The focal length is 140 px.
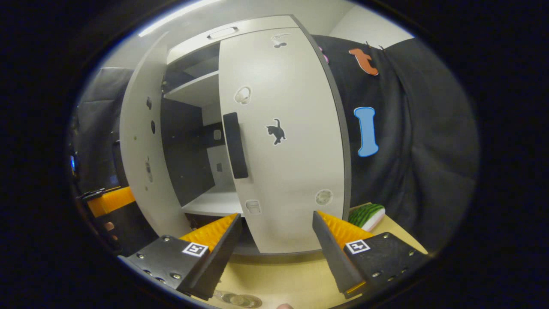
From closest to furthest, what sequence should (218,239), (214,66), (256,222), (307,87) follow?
(218,239) < (307,87) < (256,222) < (214,66)

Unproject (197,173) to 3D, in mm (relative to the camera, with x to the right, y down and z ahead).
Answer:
(-322, 71, 501)

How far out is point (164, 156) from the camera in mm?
324

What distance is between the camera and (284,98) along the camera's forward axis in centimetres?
26.2

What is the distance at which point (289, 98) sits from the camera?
0.261 metres

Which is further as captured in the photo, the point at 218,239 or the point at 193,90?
the point at 193,90

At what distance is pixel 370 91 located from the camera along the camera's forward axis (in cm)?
54.8

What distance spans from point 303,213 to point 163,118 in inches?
20.77

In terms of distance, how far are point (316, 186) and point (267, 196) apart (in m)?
0.113

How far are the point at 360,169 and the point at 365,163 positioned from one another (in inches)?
1.96

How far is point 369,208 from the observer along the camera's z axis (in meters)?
0.444

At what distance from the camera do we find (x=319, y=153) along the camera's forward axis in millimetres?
273

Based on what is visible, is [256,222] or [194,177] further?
[194,177]

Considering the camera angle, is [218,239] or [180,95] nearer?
[218,239]

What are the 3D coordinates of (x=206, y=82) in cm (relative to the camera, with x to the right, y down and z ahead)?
(-22.4, -27.8, 33.9)

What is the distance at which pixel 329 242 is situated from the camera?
85mm

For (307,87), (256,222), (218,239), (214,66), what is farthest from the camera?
(214,66)

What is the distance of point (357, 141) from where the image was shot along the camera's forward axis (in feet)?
2.014

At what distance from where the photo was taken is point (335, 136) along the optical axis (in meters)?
0.263

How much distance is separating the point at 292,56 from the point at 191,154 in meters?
0.516

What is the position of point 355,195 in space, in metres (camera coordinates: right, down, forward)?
(0.465, 0.247, 0.672)

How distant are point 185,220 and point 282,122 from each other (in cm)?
45.3

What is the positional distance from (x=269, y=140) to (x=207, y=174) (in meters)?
0.441
